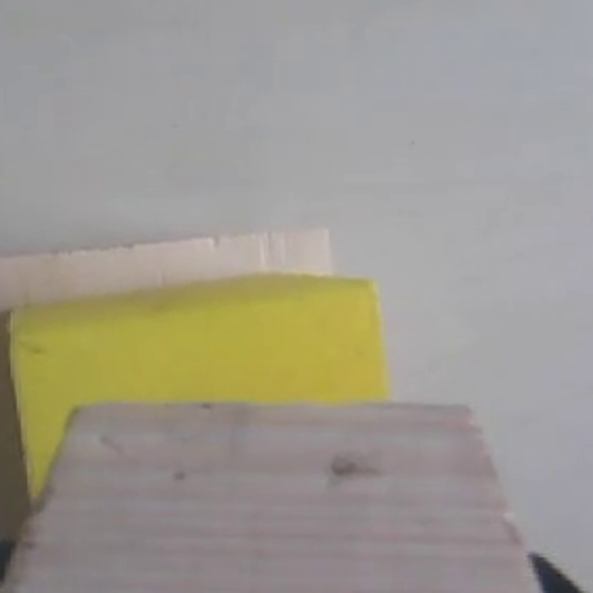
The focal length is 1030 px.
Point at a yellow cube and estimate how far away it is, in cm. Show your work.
Pixel: (269, 338)
Opposite edges: (17, 404), (382, 351)
Apparent size = √((382 - 17)² + (404 - 351)²) = 369 px
True size ≈ 5.9 cm
Depth = focal length · true size / apparent size = 1030 · 5.9 / 369 = 16.5 cm
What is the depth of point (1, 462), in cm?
21.8
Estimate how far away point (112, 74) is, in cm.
29.2
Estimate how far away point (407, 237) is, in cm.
31.6
